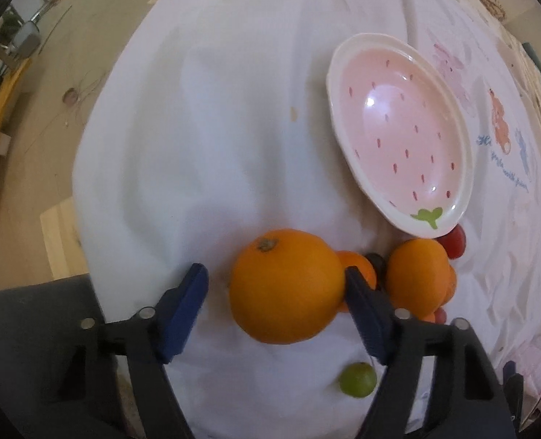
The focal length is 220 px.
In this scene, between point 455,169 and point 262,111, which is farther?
point 455,169

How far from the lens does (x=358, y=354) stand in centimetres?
15.3

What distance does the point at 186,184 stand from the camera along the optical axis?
0.12 metres

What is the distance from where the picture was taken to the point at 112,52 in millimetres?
127

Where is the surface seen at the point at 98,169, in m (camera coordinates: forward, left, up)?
(0.129, 0.130, 0.036)

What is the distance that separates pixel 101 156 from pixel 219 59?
112 millimetres

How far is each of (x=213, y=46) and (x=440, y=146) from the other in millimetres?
244

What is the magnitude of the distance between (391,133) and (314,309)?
173 millimetres

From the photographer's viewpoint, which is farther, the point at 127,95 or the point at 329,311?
the point at 127,95

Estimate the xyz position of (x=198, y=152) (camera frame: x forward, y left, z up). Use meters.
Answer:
(0.118, 0.040, 0.037)

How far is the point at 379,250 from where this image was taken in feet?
0.54

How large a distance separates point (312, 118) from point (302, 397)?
0.688 feet

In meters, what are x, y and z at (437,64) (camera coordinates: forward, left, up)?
(0.189, -0.233, 0.214)

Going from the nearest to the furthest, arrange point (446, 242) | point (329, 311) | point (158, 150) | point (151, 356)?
point (151, 356) → point (329, 311) → point (158, 150) → point (446, 242)

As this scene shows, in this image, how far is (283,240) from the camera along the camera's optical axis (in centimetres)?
10.0

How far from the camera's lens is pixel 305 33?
13.0cm

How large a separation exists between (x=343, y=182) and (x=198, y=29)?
16.7cm

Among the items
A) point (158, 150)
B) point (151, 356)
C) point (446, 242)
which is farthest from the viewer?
point (446, 242)

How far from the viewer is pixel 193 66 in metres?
0.11

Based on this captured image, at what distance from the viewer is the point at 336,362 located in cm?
14.6

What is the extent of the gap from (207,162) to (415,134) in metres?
0.20

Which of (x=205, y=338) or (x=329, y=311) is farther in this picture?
(x=205, y=338)

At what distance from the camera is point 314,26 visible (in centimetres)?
13.6
